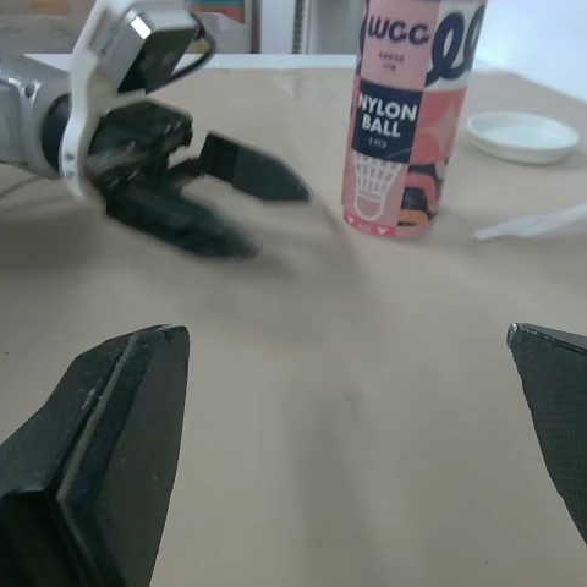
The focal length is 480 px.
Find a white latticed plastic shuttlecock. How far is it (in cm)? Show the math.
Pixel: (377, 176)
Opposite edges: (362, 217), (378, 159)
Apparent size = √((378 − 362)² + (217 − 159)²) = 60 px
True size ≈ 3.9 cm
Distance = focal length × true size ÷ apparent size = 480 × 3.9 ÷ 60 = 31.2 cm
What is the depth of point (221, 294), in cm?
25.2
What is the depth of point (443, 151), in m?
0.288
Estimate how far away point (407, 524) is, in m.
0.156
